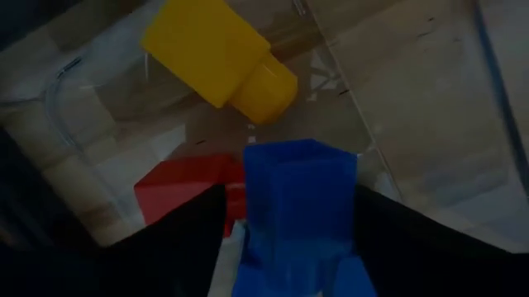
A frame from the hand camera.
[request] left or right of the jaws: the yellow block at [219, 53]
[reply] Pretty sure it's left.
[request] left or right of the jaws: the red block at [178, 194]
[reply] Pretty sure it's left.
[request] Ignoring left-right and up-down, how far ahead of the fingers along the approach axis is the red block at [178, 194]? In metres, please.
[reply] The red block at [178, 194]: 0.006 metres.
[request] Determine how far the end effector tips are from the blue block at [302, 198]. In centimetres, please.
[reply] That's about 2.4 centimetres.
